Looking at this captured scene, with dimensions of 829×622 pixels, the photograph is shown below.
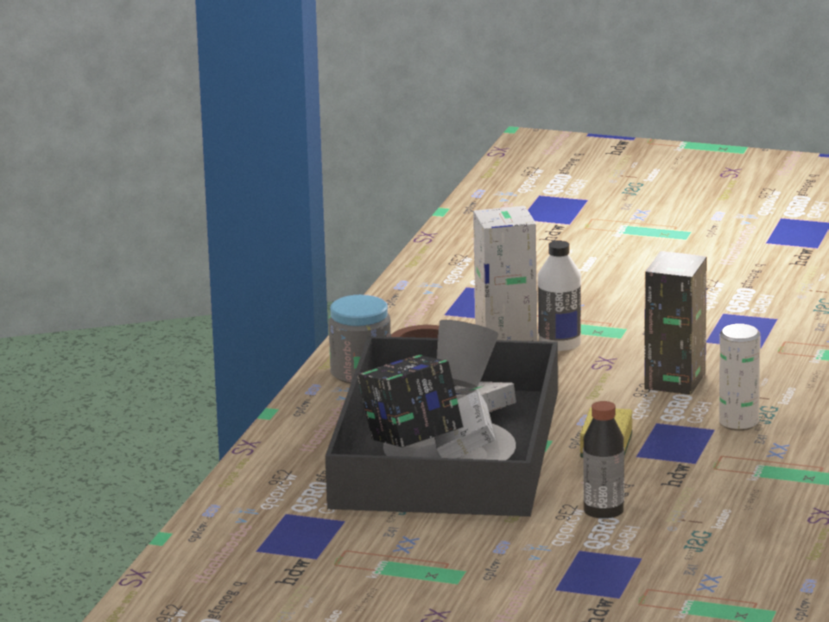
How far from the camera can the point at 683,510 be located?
425.0 cm

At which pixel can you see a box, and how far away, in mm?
(410, 401), 4305 mm

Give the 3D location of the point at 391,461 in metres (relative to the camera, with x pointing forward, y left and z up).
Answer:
(4.240, 0.029, -0.190)

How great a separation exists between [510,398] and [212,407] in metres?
2.291

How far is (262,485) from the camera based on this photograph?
4.346 meters

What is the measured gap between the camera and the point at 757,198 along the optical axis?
5243mm

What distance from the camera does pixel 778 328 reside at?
477.3 cm

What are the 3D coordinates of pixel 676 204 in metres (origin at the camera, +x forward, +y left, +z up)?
(5.228, -0.407, 0.165)

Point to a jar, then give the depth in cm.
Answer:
(354,331), 459.4 cm

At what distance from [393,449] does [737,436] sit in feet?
1.501

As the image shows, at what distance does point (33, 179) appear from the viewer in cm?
695.9

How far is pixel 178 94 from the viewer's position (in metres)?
6.960

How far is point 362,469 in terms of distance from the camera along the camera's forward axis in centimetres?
425.0

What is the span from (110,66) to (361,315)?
2.431 meters

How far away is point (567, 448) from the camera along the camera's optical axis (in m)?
4.426

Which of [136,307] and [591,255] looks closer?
[591,255]

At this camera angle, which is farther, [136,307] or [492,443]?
[136,307]

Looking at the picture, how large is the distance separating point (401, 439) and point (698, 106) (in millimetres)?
3059

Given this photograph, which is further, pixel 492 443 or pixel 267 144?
pixel 267 144
